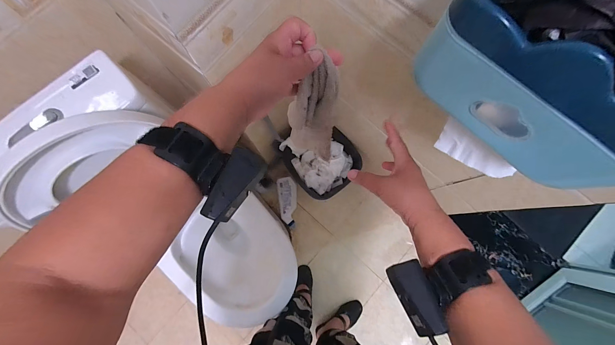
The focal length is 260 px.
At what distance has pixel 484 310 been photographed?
0.230 m

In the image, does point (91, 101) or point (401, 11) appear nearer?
point (401, 11)

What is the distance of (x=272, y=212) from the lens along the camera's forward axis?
3.995 ft

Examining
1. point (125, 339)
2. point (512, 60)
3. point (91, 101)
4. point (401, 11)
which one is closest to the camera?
point (512, 60)

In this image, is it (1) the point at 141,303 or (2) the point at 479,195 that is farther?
(1) the point at 141,303

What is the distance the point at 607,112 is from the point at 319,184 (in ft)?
2.876

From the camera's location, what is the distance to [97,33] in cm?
57.6

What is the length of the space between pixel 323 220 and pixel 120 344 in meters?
1.043

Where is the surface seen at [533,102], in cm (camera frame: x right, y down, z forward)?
(18.5, -5.8, 21.2)

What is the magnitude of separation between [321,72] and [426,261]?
0.251 metres

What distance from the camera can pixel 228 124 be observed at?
9.66 inches

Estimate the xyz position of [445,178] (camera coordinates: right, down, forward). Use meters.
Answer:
(0.387, 0.017, 0.727)

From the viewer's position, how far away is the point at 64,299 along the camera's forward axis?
0.520 ft

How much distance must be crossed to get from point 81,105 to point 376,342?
4.221 ft

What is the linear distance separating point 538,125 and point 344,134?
77.3cm

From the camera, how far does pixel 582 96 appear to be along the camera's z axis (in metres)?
0.183

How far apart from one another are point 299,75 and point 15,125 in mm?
580

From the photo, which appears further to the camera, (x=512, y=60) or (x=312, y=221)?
(x=312, y=221)

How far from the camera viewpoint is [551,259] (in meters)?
1.127

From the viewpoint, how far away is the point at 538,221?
1149 mm

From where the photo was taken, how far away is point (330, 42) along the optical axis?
59.5 cm

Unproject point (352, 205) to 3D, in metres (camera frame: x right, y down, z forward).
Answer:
(0.206, 0.150, 1.180)

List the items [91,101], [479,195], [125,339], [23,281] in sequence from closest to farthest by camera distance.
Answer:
1. [23,281]
2. [91,101]
3. [479,195]
4. [125,339]
